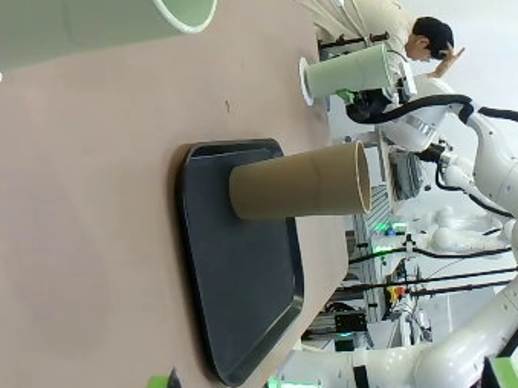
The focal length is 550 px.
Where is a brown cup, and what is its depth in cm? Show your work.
Location: (324, 181)
Edges: (297, 155), (302, 215)
Span in the image = √((302 - 297)² + (215 - 155)²) = 60 px
Physical span ≈ 6.9 cm
Distance = focal length × physical span / span in the image = 550 × 6.9 / 60 = 63.2 cm
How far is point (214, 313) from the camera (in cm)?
55.9
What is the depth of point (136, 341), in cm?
42.2
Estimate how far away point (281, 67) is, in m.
0.954
